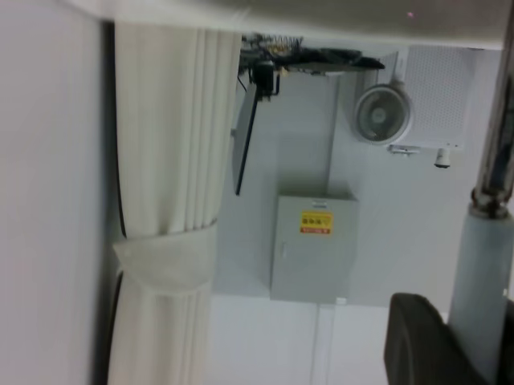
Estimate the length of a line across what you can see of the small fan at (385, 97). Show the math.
Actual span ≈ 24.1 cm
Opposite edges: (358, 100), (407, 96)
Span in pixels = √((407 - 358)² + (100 - 96)²) = 49 px
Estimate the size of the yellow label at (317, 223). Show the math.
Actual span ≈ 18.9 cm
Opposite edges: (300, 223), (332, 223)
Span in pixels = 332 - 300 = 32 px
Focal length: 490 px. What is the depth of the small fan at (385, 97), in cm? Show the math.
Distance = focal length × actual span / span in pixels = 490 × 24.1 / 49 = 241.0 cm
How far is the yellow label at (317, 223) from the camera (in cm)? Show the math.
Distance = focal length × actual span / span in pixels = 490 × 18.9 / 32 = 289.4 cm
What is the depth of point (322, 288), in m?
2.958
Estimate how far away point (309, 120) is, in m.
2.851
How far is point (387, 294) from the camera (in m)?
2.995
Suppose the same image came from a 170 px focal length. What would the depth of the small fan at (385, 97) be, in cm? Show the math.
Distance = focal length × actual span / span in pixels = 170 × 24.1 / 49 = 83.6 cm
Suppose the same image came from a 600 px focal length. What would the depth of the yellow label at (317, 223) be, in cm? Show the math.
Distance = focal length × actual span / span in pixels = 600 × 18.9 / 32 = 354.4 cm
